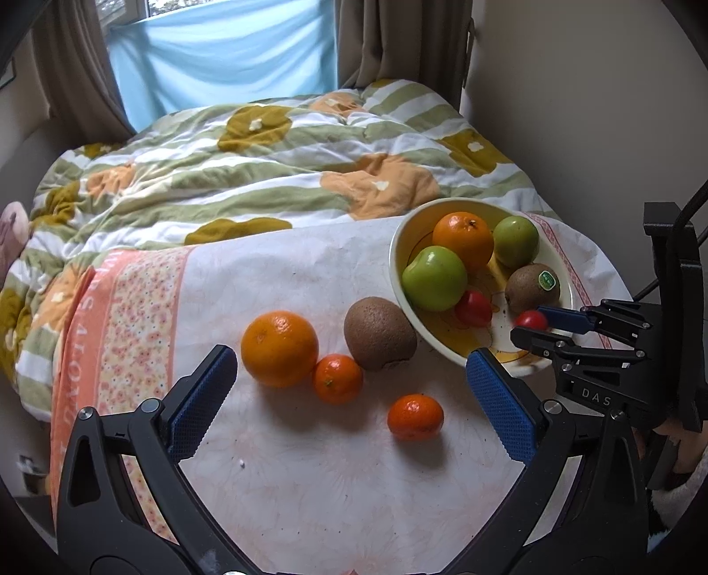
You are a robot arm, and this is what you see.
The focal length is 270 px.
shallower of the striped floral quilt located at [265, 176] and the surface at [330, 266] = surface at [330, 266]
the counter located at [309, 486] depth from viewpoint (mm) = 150
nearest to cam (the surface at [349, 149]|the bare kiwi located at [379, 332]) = bare kiwi located at [379, 332]
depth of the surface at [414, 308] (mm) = 224
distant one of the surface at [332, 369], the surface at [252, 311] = surface at [252, 311]
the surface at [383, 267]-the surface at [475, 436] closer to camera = surface at [475, 436]
